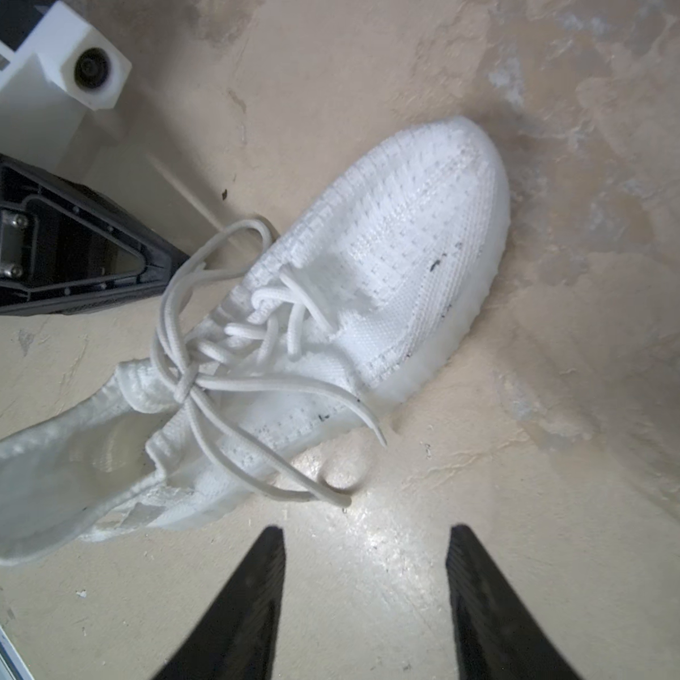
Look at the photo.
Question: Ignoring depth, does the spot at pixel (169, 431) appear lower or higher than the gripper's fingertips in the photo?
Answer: higher

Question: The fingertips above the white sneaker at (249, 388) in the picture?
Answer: no

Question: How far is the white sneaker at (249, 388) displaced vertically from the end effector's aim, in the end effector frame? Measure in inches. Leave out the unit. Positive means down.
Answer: -0.1

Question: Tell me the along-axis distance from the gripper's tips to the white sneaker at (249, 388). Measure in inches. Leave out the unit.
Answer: 2.5

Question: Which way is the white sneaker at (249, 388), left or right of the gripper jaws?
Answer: left

